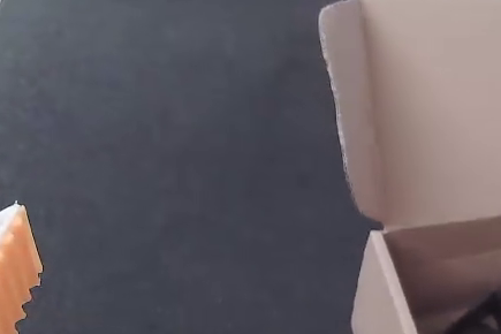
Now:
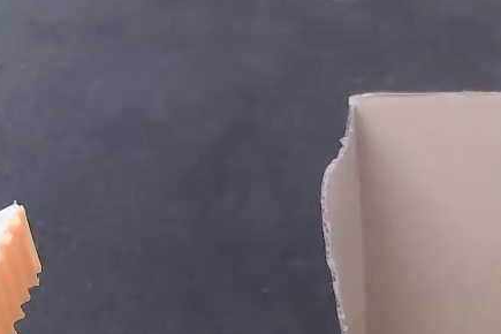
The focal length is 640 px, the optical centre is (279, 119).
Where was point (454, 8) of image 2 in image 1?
out of view
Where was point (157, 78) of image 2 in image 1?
[223, 32]
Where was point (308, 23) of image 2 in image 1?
out of view
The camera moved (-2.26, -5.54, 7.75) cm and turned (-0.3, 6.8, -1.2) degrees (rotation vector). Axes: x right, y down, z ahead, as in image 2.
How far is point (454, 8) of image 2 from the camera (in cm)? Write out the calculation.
Match in image 1: out of view, so can't triangulate
Depth: about 70.4 cm
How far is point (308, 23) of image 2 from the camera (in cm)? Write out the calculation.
Match in image 1: out of view, so can't triangulate
Depth: about 62.3 cm
